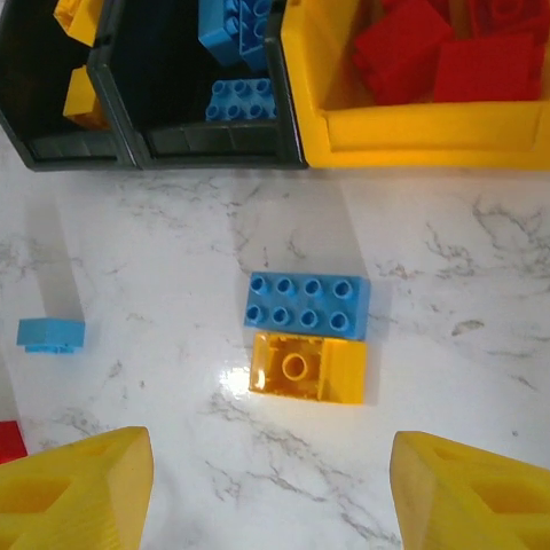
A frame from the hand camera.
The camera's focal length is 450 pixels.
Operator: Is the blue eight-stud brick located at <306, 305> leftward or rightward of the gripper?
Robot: Right
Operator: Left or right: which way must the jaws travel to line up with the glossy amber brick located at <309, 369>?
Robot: Right
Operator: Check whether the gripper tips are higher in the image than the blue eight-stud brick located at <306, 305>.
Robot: No
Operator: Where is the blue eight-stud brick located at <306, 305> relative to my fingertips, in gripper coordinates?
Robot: 1.7 centimetres right / 3.8 centimetres down / 13.8 centimetres forward
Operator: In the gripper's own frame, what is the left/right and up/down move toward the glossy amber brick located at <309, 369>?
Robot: 1.8 centimetres right / 6.3 centimetres down
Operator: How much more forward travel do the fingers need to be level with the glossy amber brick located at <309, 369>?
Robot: About 11.6 centimetres
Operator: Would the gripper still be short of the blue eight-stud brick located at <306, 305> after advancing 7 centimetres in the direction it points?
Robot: Yes
